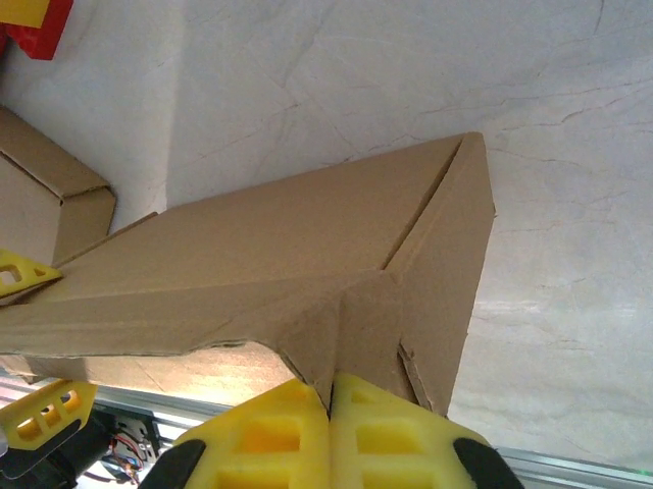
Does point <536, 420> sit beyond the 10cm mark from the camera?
yes
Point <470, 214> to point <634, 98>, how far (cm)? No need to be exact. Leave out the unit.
11
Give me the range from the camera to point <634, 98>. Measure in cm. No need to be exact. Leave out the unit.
21
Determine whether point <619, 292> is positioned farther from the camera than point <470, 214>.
yes
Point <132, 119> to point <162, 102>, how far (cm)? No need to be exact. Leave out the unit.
4
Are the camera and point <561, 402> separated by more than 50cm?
no
